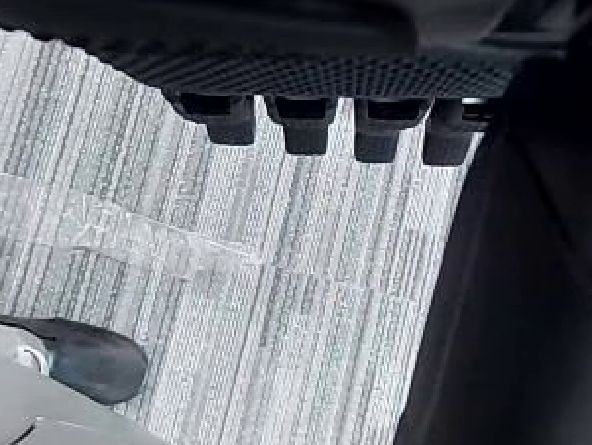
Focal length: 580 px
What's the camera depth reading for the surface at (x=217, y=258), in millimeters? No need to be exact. approx. 641 mm
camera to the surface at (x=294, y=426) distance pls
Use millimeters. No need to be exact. approx. 653 mm
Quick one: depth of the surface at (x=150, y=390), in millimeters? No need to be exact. approx. 622 mm
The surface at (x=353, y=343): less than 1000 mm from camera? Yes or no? yes
